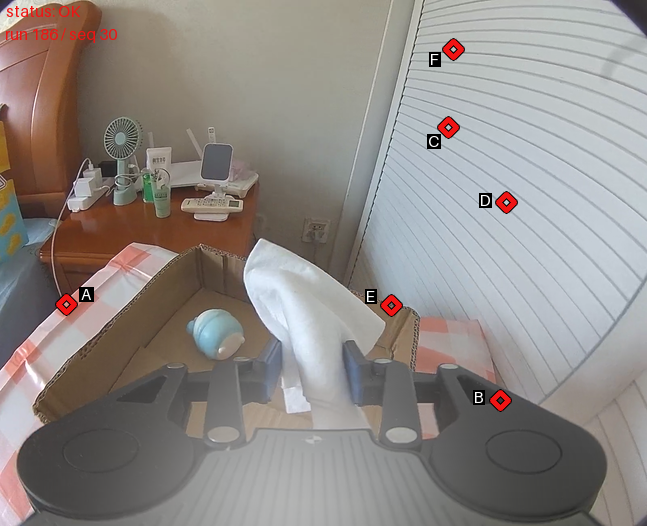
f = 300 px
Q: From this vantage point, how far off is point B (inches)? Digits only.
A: 2.8
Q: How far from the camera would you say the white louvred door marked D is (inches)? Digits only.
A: 13.6
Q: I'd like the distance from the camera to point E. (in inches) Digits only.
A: 11.5
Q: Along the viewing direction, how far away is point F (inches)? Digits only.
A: 16.4
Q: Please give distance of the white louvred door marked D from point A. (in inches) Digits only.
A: 23.9
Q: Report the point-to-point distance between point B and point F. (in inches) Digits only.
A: 24.6
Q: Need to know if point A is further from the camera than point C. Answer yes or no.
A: No.
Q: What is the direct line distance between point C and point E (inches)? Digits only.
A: 15.6
